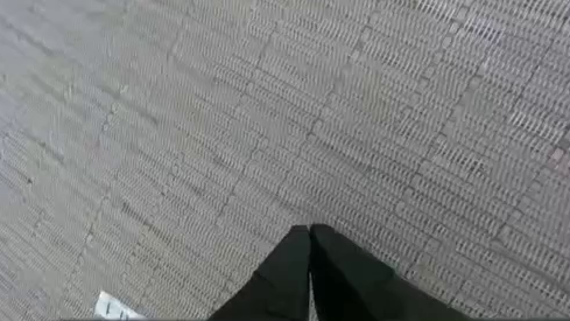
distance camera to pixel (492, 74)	95 mm
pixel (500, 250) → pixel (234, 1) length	100 mm
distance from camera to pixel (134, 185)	125 mm
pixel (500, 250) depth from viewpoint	94 mm
